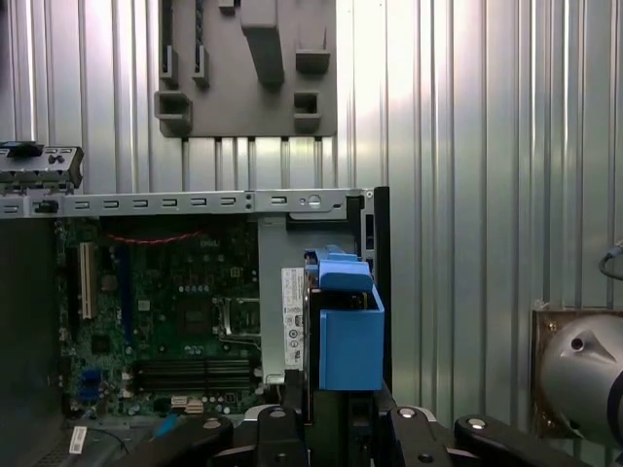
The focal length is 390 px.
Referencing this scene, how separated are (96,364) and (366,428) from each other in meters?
0.430

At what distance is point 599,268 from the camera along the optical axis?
466 millimetres

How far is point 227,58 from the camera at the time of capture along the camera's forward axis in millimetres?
444

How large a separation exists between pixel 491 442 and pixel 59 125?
1.715 ft

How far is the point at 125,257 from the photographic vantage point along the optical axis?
441mm

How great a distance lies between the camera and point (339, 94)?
0.455 m

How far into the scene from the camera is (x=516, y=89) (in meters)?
0.458

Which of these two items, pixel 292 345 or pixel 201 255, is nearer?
pixel 292 345

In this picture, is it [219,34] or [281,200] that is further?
[219,34]

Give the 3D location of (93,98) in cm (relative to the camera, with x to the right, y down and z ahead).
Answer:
(-25.6, -16.4, 44.8)

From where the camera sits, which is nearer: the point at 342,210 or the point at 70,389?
the point at 342,210

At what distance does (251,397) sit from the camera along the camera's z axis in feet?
1.471

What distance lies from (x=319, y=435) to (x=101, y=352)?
41.0 centimetres

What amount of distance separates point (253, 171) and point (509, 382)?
1.322 ft

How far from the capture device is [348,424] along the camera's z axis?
0.120 meters

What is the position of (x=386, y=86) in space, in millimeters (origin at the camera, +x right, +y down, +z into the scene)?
(90, -181, 455)

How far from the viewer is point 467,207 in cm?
46.1

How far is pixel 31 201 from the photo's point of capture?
0.284m

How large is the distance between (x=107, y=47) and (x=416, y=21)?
36.6 cm

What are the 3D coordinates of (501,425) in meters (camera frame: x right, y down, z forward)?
(0.052, 0.051, 0.104)

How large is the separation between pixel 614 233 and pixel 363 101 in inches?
13.63
